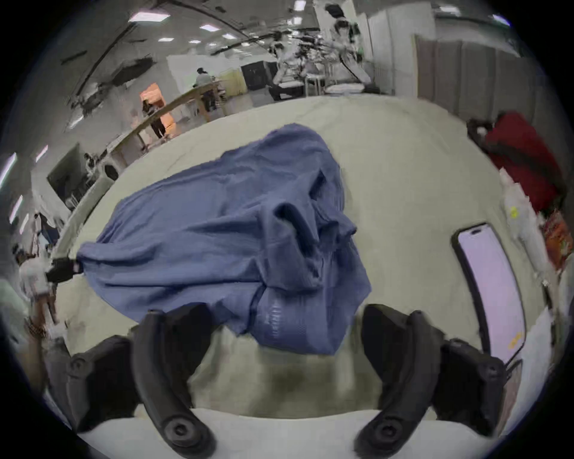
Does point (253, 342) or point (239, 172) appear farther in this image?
point (239, 172)

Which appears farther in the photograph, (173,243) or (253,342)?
(173,243)

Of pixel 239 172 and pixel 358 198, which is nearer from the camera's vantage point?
pixel 358 198

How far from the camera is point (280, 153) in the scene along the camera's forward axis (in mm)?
240

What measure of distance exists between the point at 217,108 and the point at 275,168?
6629 millimetres

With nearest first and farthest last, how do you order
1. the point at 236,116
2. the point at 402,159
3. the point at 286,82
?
1. the point at 402,159
2. the point at 236,116
3. the point at 286,82

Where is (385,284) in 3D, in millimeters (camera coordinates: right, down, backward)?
(79, 44, -117)

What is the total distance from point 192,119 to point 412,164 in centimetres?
727.9

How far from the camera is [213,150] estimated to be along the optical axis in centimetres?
37.8

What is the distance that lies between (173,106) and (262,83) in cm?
653.6

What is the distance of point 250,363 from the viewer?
101 mm

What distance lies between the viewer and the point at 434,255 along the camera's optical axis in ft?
0.384

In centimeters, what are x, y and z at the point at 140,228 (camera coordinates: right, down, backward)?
(-26.6, -0.2, -23.2)

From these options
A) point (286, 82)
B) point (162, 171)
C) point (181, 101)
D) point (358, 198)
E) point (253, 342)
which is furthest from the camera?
point (286, 82)

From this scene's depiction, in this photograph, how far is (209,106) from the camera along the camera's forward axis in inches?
184.41

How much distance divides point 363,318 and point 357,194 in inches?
5.16

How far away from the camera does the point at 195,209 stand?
21.9cm

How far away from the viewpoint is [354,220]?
0.525 feet

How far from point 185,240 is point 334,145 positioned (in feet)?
0.930

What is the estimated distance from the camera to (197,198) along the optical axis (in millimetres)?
236

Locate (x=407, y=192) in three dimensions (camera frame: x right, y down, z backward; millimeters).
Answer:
(144, -44, -167)

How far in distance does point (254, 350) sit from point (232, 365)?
24 millimetres

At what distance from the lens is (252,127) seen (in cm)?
43.3
